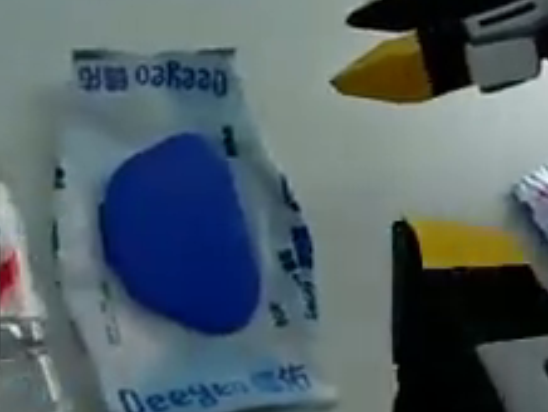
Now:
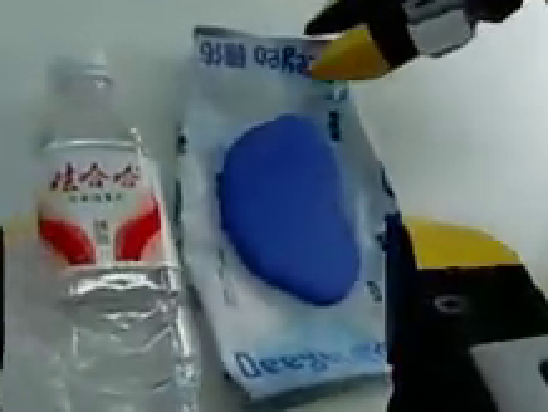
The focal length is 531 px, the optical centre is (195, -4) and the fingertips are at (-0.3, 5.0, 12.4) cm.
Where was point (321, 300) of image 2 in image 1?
[218, 328]
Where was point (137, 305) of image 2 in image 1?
[5, 352]
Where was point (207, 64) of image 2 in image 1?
[86, 89]
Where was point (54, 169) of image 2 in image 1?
out of view
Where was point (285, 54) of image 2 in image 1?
[170, 69]
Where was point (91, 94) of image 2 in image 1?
out of view
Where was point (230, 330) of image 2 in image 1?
[112, 368]
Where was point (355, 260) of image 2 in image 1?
[255, 282]
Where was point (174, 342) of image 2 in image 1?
[41, 391]
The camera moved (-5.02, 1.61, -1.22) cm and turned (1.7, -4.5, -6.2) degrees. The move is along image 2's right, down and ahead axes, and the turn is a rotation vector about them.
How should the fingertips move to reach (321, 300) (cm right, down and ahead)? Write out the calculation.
Same point in image 1: (218, 328)
Lens distortion: too large to triangulate
Estimated depth ≈ 21.3 cm
Right of the camera ≈ 5.8 cm
Down from the camera ≈ 14.1 cm
From the fingertips = (right, down, depth) - fingertips = (5.8, 14.1, 21.3) - (-0.3, 5.0, 12.4) = (6.1, 9.1, 8.9) cm
Between the fingers? no
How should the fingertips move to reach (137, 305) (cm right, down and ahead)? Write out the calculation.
Same point in image 1: (5, 352)
Lens distortion: too large to triangulate
Estimated depth ≈ 15.7 cm
Right of the camera ≈ -2.0 cm
Down from the camera ≈ 10.4 cm
From the fingertips = (right, down, depth) - fingertips = (-2.0, 10.4, 15.7) - (-0.3, 5.0, 12.4) = (-1.7, 5.4, 3.3) cm
Between the fingers? no
